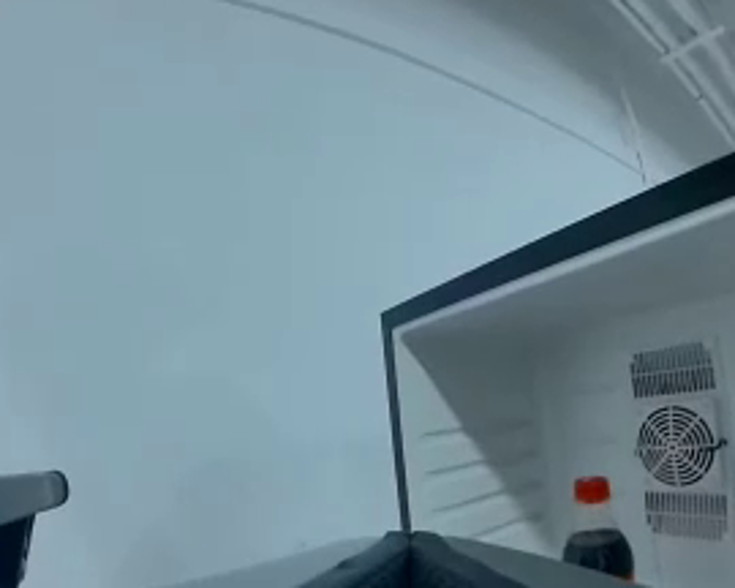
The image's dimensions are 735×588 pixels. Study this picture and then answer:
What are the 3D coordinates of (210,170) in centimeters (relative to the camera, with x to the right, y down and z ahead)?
(-31.6, -25.0, 80.1)

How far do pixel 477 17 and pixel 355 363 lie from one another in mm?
1429

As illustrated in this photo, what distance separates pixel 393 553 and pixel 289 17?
121.9 centimetres

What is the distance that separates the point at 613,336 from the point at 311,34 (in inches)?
41.00

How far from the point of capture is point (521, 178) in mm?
1271

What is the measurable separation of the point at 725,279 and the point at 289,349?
0.695 meters

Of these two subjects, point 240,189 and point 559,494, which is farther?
point 240,189

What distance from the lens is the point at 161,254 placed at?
2.366 ft

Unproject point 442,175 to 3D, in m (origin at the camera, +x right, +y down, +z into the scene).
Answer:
(0.201, -0.326, 1.095)

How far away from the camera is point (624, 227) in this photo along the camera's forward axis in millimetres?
204

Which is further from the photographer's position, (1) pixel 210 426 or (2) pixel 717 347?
(1) pixel 210 426

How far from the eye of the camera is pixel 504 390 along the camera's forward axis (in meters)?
0.461

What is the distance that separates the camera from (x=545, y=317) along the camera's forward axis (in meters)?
0.374

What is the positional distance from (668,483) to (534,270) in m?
0.285

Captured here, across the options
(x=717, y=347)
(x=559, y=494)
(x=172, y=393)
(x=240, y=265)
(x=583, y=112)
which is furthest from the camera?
(x=583, y=112)

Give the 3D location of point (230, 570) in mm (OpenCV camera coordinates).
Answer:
(-255, 485, 629)

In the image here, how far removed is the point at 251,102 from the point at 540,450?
89.0cm

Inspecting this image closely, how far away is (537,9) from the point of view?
1708mm

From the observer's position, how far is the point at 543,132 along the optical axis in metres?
1.415

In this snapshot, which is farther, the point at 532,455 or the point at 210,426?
the point at 210,426

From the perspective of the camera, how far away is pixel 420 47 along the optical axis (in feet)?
3.929

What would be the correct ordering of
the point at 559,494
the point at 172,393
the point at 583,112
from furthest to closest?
the point at 583,112, the point at 172,393, the point at 559,494

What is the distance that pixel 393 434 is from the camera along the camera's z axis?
16.12 inches
